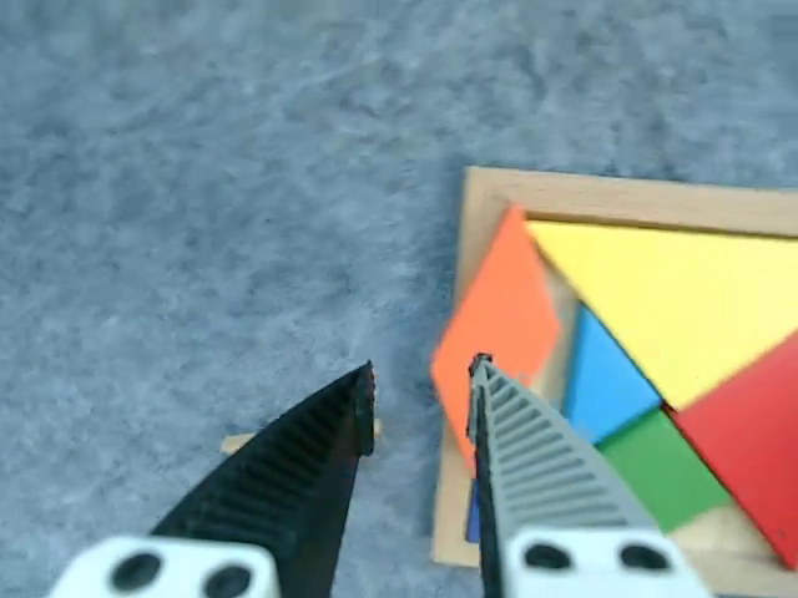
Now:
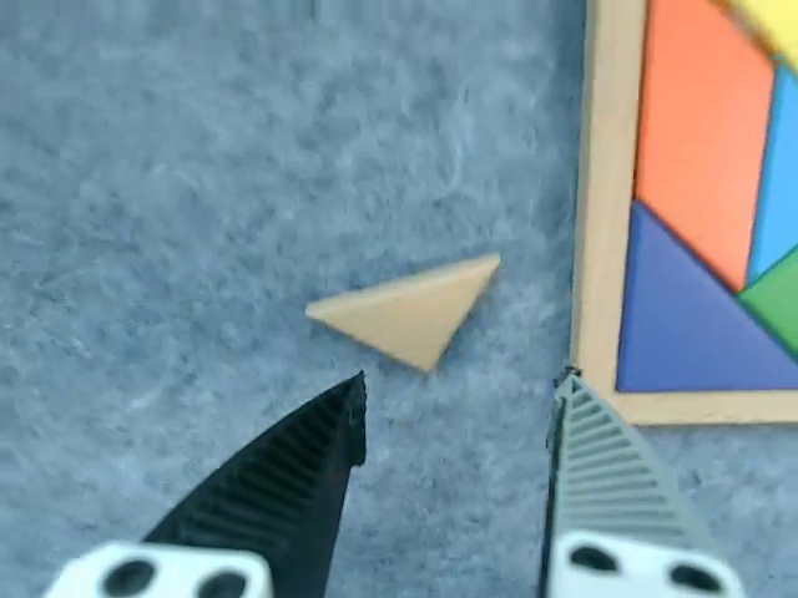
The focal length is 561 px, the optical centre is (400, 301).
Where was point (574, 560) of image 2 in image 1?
on the gripper
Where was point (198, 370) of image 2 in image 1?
[128, 475]
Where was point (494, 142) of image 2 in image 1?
[385, 332]
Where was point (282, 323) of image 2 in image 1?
[202, 447]
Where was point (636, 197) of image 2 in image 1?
hidden
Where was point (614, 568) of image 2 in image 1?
on the gripper
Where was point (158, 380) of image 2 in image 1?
[93, 480]
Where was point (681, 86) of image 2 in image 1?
[521, 321]
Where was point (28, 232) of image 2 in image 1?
out of view
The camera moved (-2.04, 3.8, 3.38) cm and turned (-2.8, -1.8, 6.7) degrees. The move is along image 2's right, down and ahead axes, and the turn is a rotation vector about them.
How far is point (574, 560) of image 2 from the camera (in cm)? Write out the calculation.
Same point in image 1: it moves with the camera, so can't triangulate
Depth ~ 7.5 cm
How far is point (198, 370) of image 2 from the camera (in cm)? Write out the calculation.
Same point in image 1: (128, 475)
Lens distortion: small
Corrected for the turn = (128, 475) rotated by (2.8, 1.8, -6.7) degrees = (173, 472)
Disparity in y = 472 - 370 = 102 px
Pixels from centre = 472 - 301 = 171 px
Depth = (focal length * move down - pixels from centre * move ahead) / disparity = (561 * 3.8 - 171 * 3.38) / 102 = (2131.8 - 577.98) / 102 = 1553.82 / 102 = 15.2 cm
